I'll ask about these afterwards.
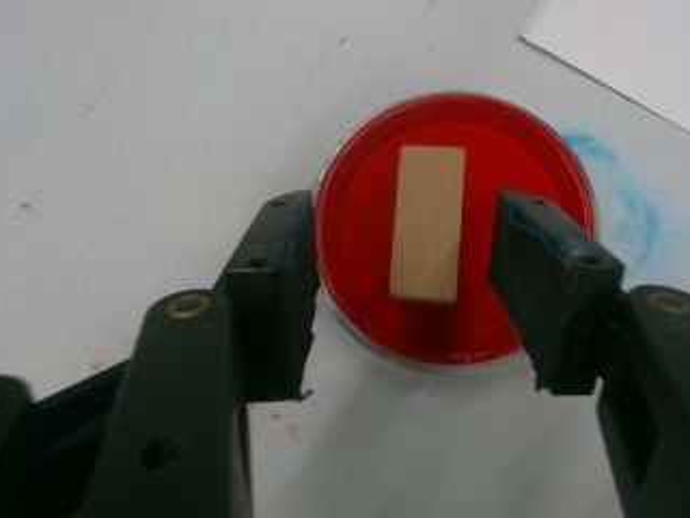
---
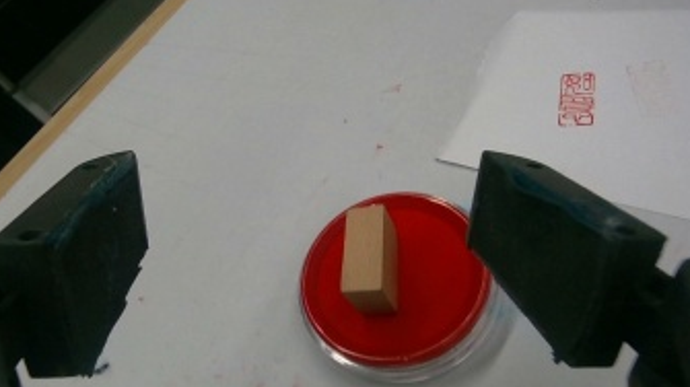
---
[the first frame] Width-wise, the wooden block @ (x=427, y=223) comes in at 0.014m.
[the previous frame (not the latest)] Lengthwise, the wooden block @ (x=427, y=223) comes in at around 0.035m.
